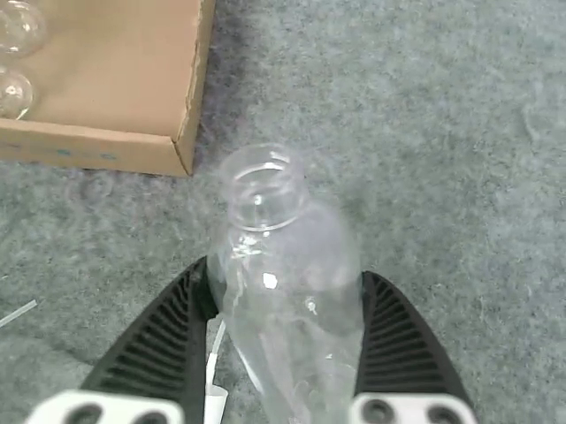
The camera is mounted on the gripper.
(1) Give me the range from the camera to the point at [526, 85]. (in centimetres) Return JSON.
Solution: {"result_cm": 29.8}
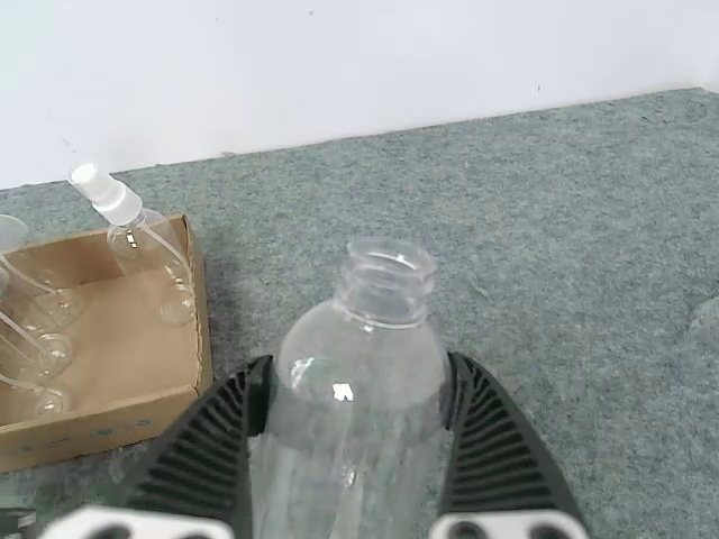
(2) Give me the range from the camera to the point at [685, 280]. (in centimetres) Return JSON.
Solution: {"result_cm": 39.9}
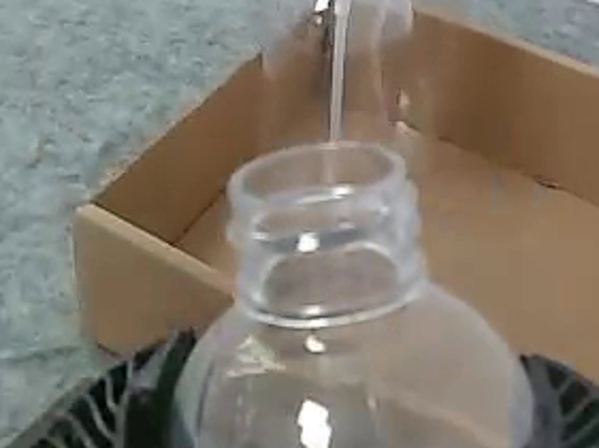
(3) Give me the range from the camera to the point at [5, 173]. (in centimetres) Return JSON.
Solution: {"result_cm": 34.2}
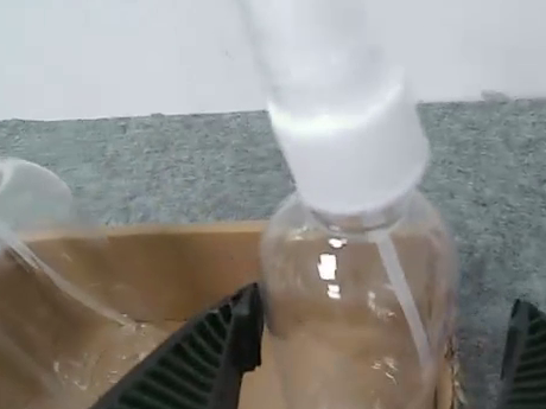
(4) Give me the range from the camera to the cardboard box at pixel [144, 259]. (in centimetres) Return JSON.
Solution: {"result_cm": 20.6}
